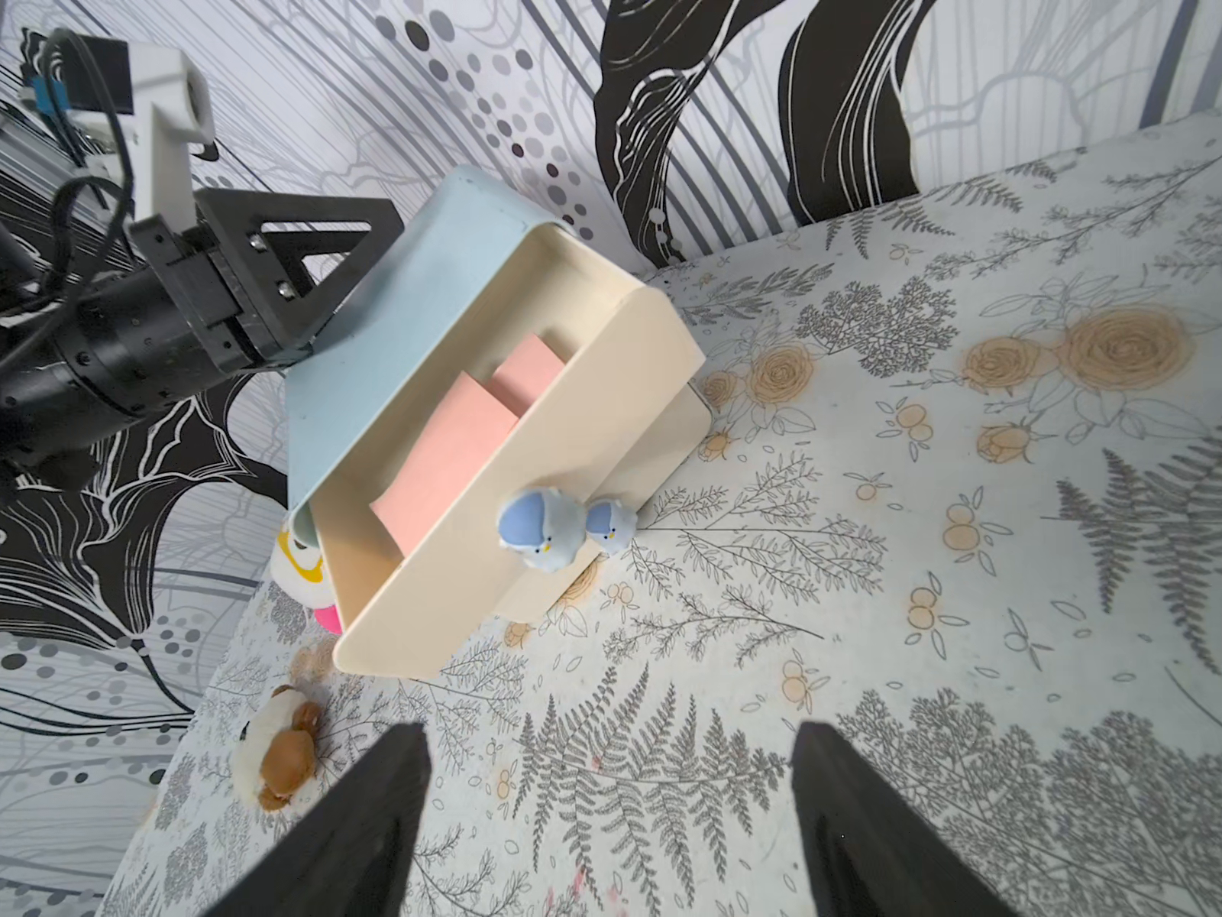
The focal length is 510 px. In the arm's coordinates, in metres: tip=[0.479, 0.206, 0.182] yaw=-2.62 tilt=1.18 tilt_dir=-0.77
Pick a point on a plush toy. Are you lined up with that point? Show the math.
Plush toy: pixel (273, 762)
Spot straight below the gripper: (837, 814)
Error right in the picture ~ -0.400 m
Error up in the picture ~ 0.040 m
Picture right, in the arm's axes = (cos(yaw), sin(yaw)) = (cos(-2.62), sin(-2.62)) = (-0.867, -0.498)
Picture up, in the arm's axes = (-sin(yaw), cos(yaw)) = (0.498, -0.867)
Move = error right * picture right + error up * picture up = -0.400 * (-0.867, -0.498) + 0.040 * (0.498, -0.867) = (0.367, 0.165) m
Goal = tip + move = (0.479, 0.206) + (0.367, 0.165) = (0.846, 0.371) m
Distance to move = sqrt(0.367**2 + 0.165**2) = 0.402 m
Lined up (within 0.02 m)? 0.402 >= 0.02, so no
